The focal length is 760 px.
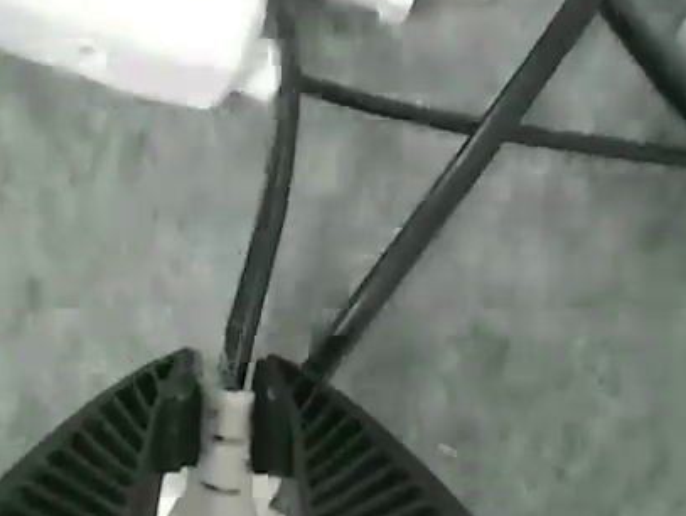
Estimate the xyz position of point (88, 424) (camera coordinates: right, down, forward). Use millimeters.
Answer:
(-36, 23, 104)

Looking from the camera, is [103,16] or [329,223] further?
[329,223]

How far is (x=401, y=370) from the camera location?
15.5cm

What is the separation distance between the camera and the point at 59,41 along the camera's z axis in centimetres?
12.7

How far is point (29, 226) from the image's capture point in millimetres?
144

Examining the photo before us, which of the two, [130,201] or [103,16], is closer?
[103,16]

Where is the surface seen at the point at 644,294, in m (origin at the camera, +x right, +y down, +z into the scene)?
(0.059, 0.007, 0.160)

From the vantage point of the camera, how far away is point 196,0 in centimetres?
12.2

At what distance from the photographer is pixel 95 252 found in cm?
14.6

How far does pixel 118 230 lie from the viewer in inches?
5.77

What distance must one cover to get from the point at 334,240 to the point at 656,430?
7.5 centimetres

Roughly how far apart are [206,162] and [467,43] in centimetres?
5.6

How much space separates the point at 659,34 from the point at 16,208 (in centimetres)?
13.0

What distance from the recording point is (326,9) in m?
0.15

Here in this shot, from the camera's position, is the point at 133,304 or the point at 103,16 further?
the point at 133,304

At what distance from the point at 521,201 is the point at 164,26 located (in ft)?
0.25

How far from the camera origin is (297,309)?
152 millimetres

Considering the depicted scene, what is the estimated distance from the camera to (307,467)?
0.339ft

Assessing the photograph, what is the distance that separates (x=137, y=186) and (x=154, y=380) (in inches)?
1.78

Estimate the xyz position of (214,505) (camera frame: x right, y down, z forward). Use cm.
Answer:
(-2.1, 4.1, 12.5)
